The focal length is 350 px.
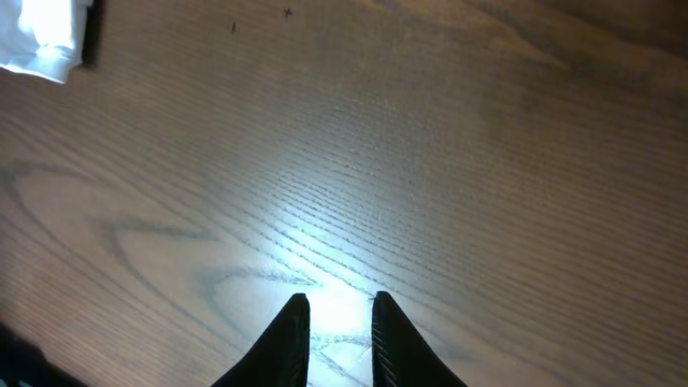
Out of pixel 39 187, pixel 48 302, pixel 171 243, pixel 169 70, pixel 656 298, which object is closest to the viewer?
pixel 656 298

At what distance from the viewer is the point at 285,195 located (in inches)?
9.31

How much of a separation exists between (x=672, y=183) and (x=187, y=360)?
0.349m

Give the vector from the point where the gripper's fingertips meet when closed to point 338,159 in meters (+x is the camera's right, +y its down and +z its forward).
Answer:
(-0.002, -0.055, 0.128)

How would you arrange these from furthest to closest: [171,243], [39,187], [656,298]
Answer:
1. [39,187]
2. [171,243]
3. [656,298]

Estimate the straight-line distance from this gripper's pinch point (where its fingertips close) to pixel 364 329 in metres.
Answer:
0.158

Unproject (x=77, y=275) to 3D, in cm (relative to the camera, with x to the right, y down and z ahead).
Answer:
(-22.8, 7.3, 29.9)

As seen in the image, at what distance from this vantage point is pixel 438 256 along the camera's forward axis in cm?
21.8

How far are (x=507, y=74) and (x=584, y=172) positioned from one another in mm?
68

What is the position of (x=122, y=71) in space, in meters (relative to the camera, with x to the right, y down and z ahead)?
(-0.159, -0.088, 0.251)

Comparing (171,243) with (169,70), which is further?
(171,243)

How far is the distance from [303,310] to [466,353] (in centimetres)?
18.5

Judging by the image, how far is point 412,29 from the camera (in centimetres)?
19.8

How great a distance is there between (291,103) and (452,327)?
177 mm

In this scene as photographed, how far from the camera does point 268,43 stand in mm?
220

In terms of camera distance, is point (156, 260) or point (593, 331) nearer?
point (593, 331)

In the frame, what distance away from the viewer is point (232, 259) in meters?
0.257

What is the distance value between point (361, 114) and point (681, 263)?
0.192 m

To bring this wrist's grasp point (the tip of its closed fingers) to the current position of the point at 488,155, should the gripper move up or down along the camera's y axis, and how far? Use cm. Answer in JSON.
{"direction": "up", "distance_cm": 5.6}

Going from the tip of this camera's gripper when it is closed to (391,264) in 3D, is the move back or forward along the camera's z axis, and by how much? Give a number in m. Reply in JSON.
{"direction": "forward", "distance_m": 0.132}

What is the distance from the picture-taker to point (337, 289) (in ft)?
0.787

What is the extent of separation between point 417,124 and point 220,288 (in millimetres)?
187

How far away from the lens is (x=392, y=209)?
220mm

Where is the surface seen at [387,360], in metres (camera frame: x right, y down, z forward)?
(0.009, 0.033, 0.068)

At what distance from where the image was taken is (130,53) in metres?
0.246

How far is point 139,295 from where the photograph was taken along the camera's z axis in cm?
28.6

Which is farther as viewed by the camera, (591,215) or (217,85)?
(217,85)
